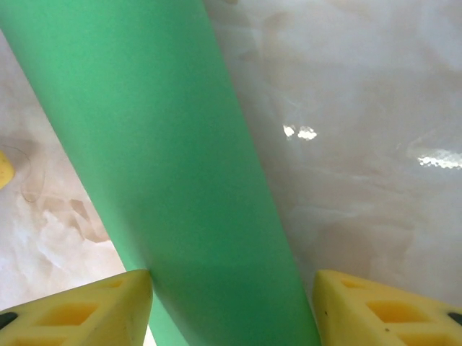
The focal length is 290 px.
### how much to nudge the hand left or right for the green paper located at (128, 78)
Estimate: 2.7 cm to the left.

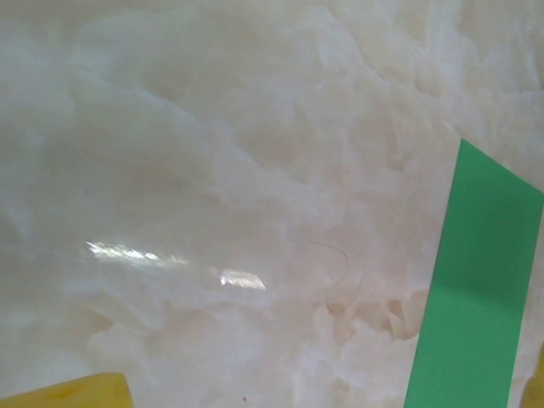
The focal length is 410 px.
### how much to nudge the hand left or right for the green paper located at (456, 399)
Estimate: 7.6 cm to the right.

